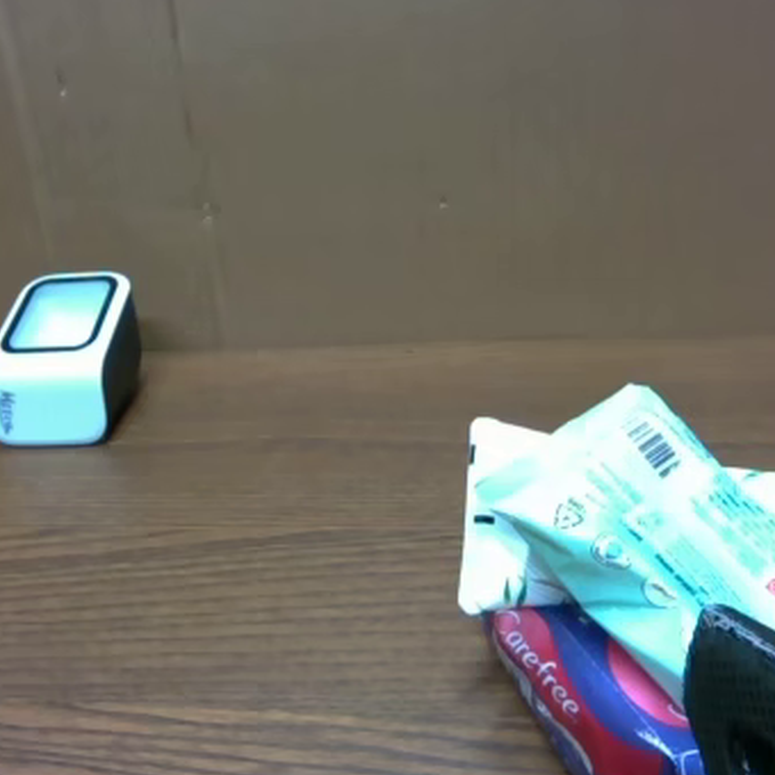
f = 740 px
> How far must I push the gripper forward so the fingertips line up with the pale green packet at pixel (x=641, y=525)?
approximately 12.9 centimeters
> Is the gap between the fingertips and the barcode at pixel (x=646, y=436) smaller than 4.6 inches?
no
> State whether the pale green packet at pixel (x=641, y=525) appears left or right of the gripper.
right
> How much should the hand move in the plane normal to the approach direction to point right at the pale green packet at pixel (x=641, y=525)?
right by 10.4 centimeters, then down by 7.6 centimeters
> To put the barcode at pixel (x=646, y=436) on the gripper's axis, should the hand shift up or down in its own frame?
down
